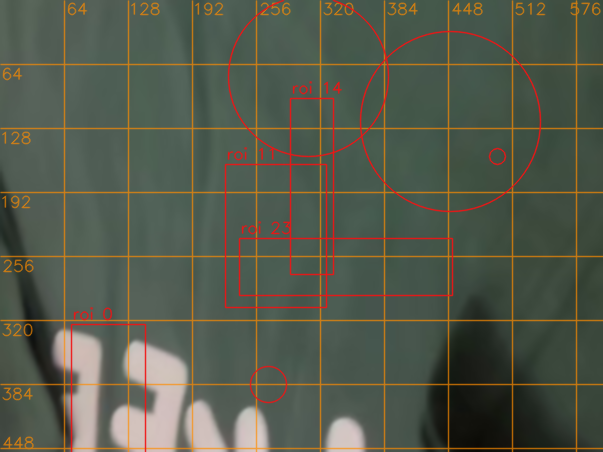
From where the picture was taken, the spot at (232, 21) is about 13.1 inches away.
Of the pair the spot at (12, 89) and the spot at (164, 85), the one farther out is the spot at (12, 89).
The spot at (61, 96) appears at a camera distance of 15.6 inches.
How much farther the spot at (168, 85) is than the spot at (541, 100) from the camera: 4.0 inches.
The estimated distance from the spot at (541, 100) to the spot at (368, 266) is 2.5 inches.
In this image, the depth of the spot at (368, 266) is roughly 11.4 inches.
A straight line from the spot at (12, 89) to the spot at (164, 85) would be 3.6 inches long.
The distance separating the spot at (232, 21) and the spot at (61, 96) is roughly 3.6 inches.
